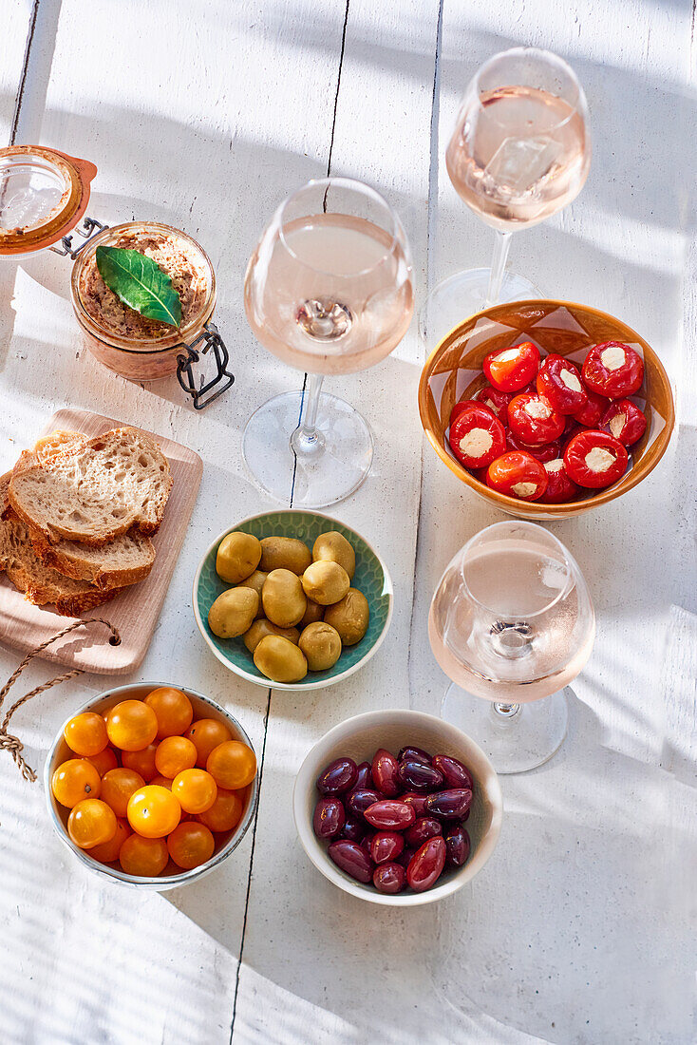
From where this photo was taken, how far away is the wine glass at (324,332), in millimetres? Just the number. 814
Can you estimate how wide the white ceramic bowl at (172,868) actually is, in millimetres? Just the number. 115
The jar metal clasp at (195,357) is how far from the camera, in millimetres? Just the number. 961
What is the length of the sliced bread crust at (93,489) at its widest or tallest, whichever is longer, in millimetres? Just the number. 99
With the gripper opened to 170mm, will the teal ceramic bowl at (308,533) fit between the fingers? Return a boolean. True
Width of the wine glass at (324,332) please. Give it in millimetres. Just the number. 81
Identify the one closer to the camera: the orange ceramic bowl at (561,340) or the white ceramic bowl at (172,868). white ceramic bowl
will need to grip the jar metal clasp at (195,357), how wide is it
Give it in millimetres. Just the number. 37
